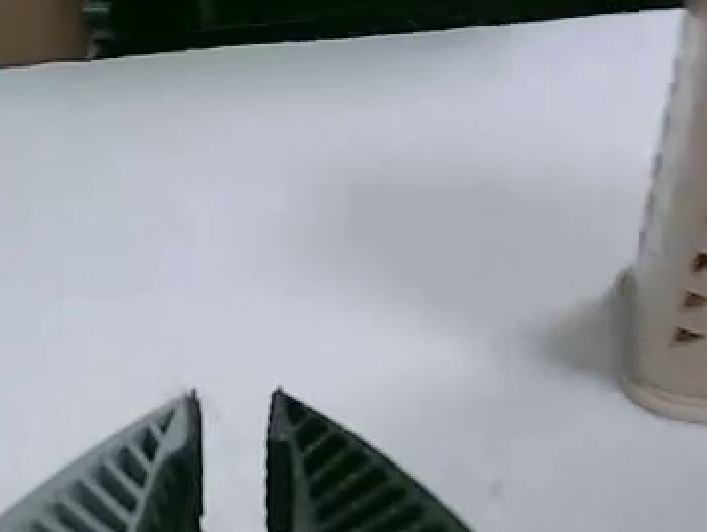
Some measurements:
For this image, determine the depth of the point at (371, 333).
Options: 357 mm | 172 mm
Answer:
357 mm
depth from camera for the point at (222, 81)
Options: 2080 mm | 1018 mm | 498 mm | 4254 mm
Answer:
498 mm
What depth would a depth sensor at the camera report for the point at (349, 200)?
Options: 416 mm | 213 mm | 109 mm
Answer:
416 mm
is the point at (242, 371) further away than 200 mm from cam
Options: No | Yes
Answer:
Yes
